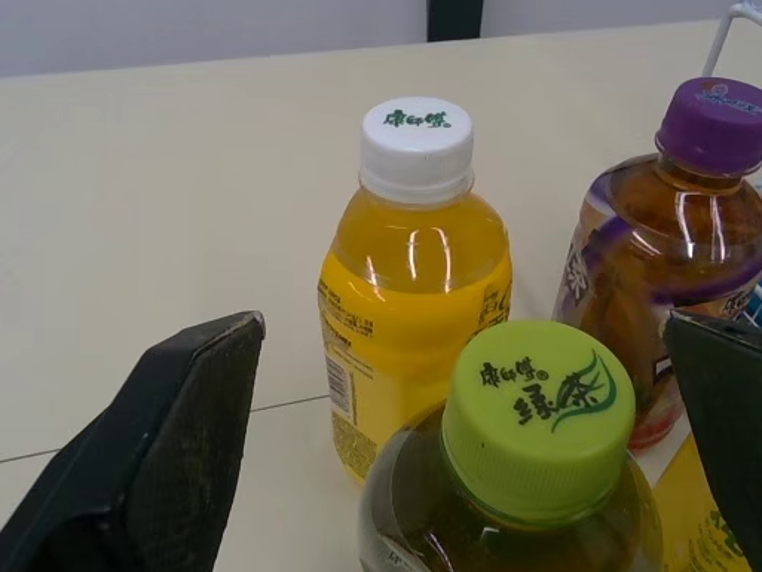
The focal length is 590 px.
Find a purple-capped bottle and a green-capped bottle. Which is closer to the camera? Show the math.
Purple-capped bottle: at (675, 232), depth ≈ 18.0 cm
Green-capped bottle: at (510, 517), depth ≈ 9.2 cm
Comparison: 9.2 < 18.0
Answer: green-capped bottle
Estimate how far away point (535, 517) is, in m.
0.09
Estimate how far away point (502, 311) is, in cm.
17.8
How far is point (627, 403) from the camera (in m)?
0.09
